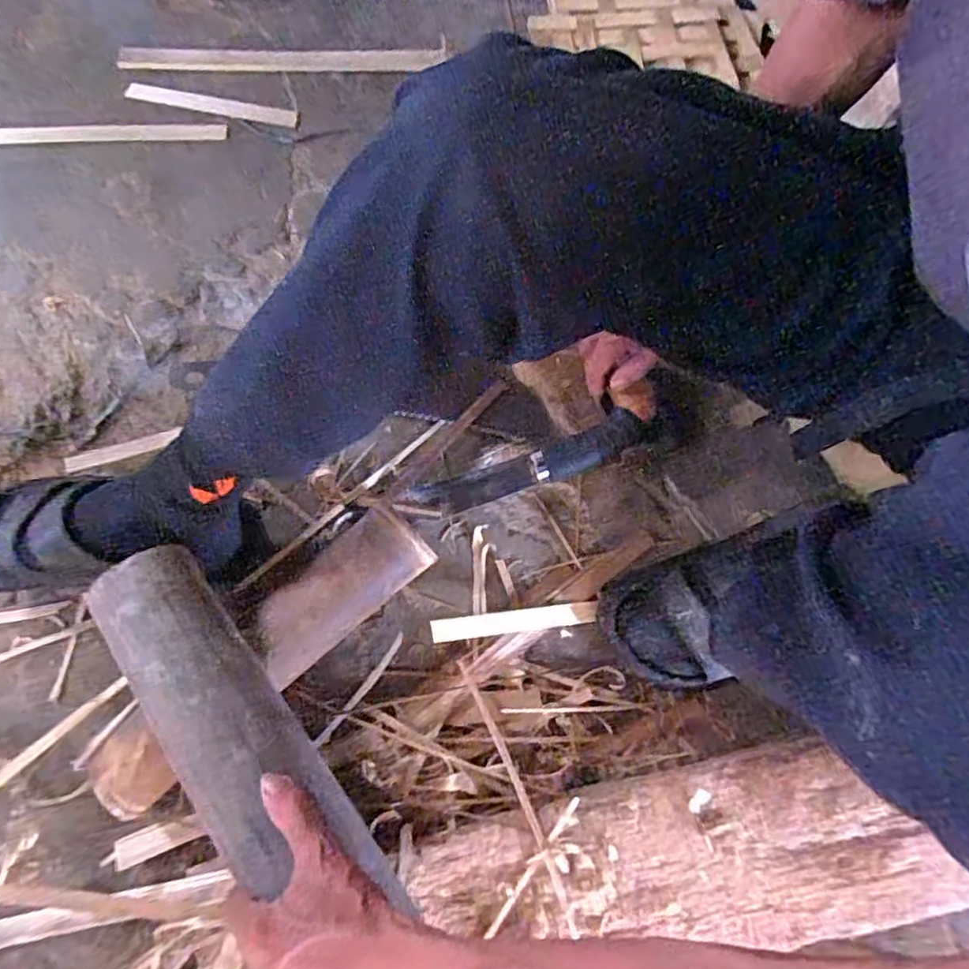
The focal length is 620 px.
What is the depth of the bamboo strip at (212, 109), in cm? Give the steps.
Edges: (125, 90), (298, 121)
Real span ≈ 22.0 cm
Apparent span = √((298 − 125)² + (121 − 90)²) = 176 px
Depth = focal length × real span ÷ apparent span = 620 × 22.0 ÷ 176 = 77.5 cm
